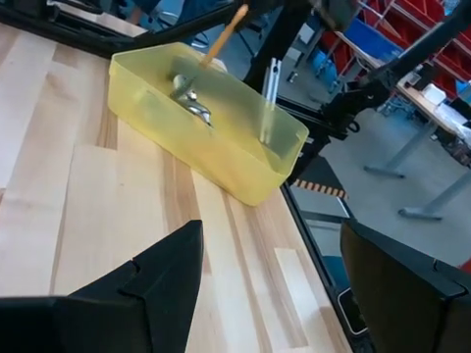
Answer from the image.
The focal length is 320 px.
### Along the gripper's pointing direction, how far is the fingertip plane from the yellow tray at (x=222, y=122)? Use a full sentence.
Only counting the approach direction, the yellow tray at (x=222, y=122) is forward of the fingertip plane by 431 millimetres.

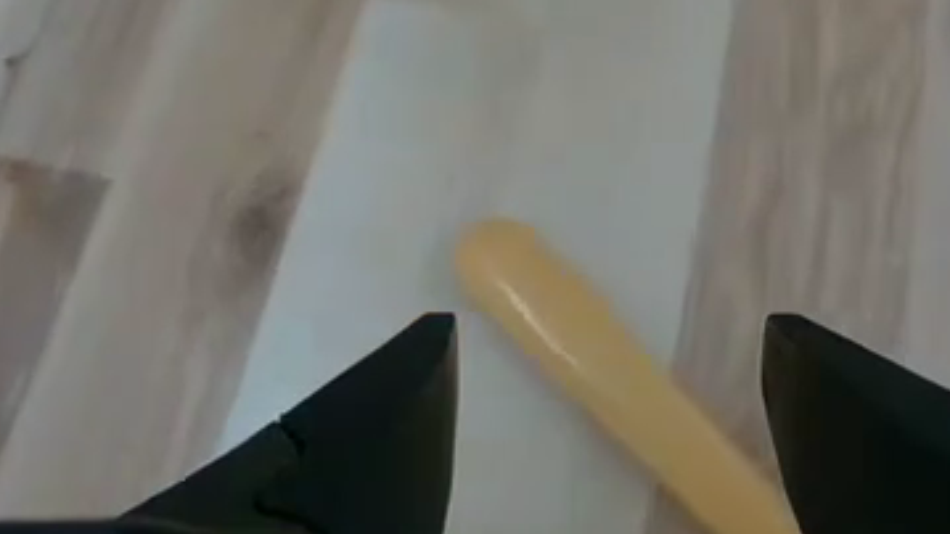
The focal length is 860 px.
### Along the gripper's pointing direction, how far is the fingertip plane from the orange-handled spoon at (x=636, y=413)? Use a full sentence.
Only counting the approach direction, the orange-handled spoon at (x=636, y=413) is forward of the fingertip plane by 49 millimetres.

